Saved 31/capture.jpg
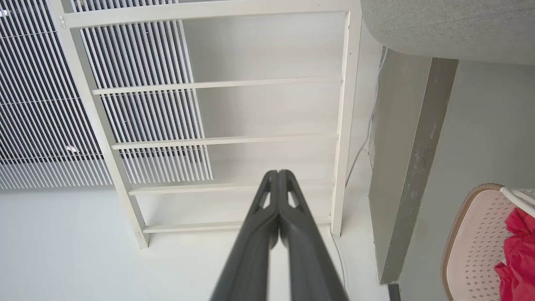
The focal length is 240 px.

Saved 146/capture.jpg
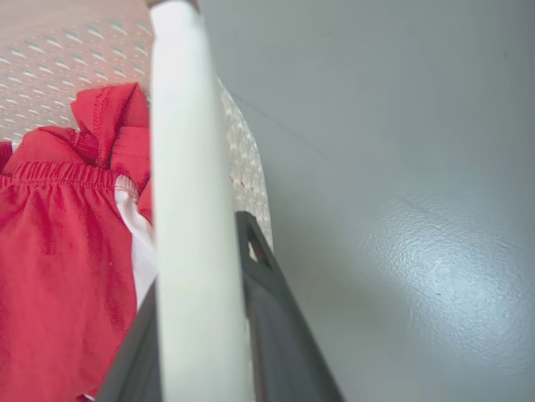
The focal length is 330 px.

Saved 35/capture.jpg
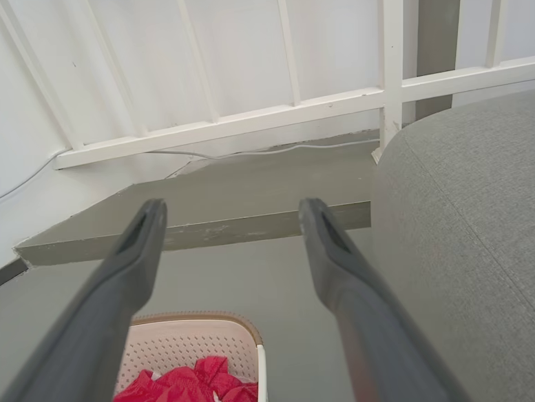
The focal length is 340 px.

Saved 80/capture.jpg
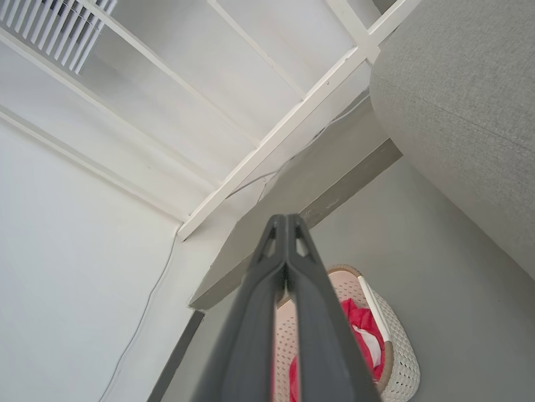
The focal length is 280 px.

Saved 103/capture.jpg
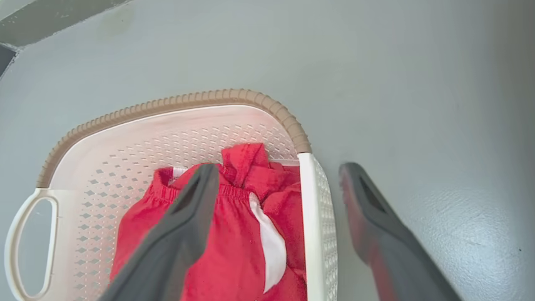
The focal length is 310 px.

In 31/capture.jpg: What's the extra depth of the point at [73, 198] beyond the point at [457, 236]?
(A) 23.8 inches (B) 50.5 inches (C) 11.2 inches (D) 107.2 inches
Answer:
(A)
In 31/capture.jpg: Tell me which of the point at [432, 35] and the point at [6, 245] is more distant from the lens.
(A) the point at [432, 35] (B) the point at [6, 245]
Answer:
(B)
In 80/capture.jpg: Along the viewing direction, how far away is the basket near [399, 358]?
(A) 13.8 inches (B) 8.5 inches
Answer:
(A)
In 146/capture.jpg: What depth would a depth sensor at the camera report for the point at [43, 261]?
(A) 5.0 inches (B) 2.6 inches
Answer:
(A)
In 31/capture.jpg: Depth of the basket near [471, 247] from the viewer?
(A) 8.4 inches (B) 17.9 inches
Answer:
(B)
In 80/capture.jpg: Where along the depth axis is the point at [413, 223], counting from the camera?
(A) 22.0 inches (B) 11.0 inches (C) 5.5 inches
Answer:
(A)
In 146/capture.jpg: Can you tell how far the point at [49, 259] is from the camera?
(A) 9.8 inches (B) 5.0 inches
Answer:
(B)
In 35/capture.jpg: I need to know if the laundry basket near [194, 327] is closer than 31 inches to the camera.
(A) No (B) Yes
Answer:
(B)
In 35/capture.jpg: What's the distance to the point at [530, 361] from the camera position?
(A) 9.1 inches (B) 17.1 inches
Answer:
(A)
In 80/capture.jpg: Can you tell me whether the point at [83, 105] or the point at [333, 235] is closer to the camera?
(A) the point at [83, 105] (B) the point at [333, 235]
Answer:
(B)
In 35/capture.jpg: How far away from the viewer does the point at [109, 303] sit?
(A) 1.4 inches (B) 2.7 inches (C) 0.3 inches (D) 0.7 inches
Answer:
(B)
